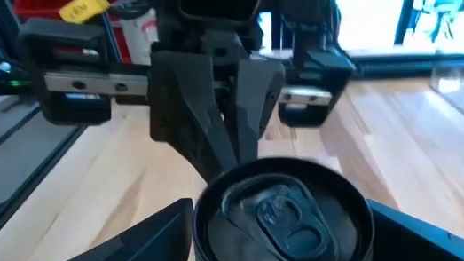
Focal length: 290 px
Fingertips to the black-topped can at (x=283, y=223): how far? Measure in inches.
0.7
